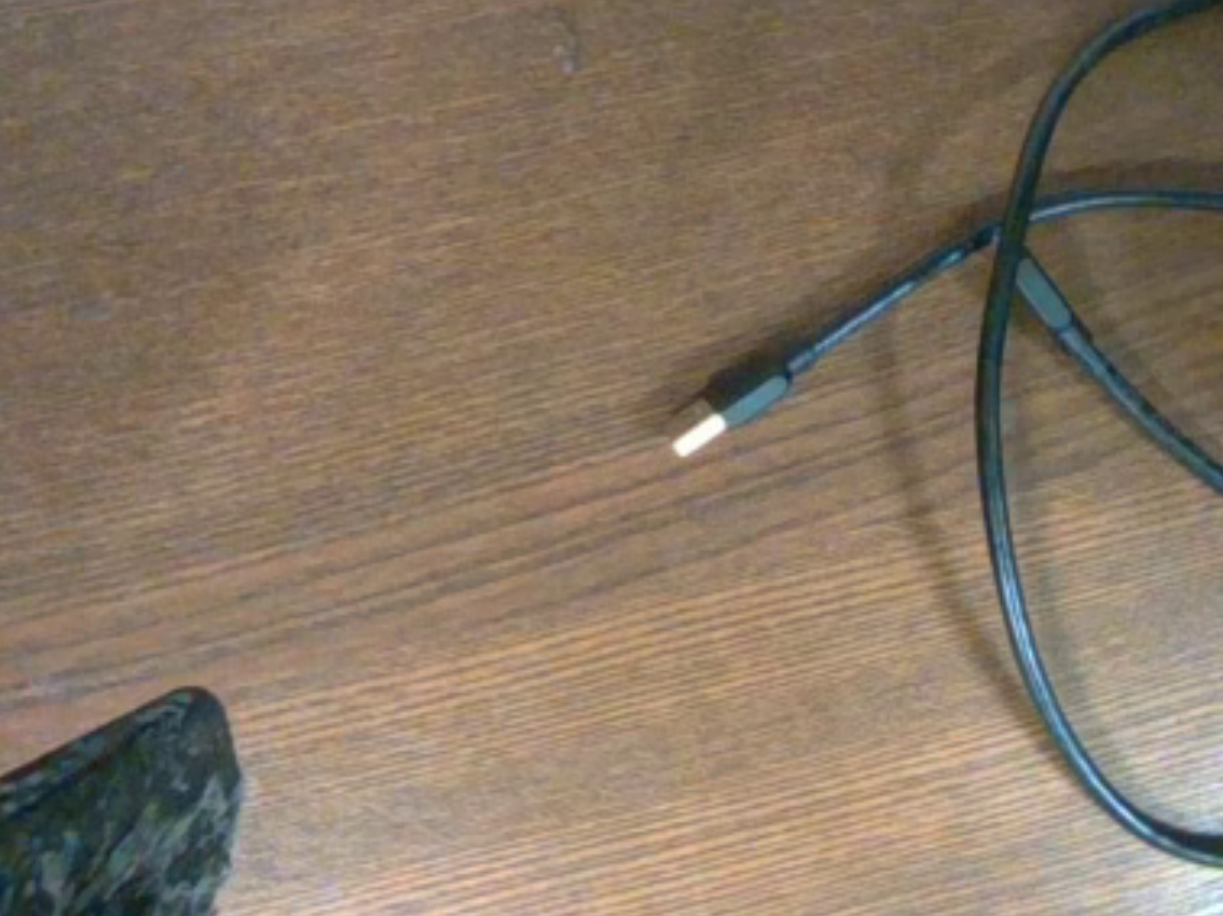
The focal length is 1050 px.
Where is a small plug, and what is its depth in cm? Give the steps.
Pixel: (745, 390)
Edge pixels: (680, 429), (784, 369)
Span in pixels = √((784 - 680)² + (429 - 369)²) = 120 px
True span ≈ 2.9 cm
Distance from the camera = focal length × true span / span in pixels = 1050 × 2.9 / 120 = 25.4 cm
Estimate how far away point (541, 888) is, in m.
0.24
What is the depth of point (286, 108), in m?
0.26
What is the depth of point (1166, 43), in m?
0.27
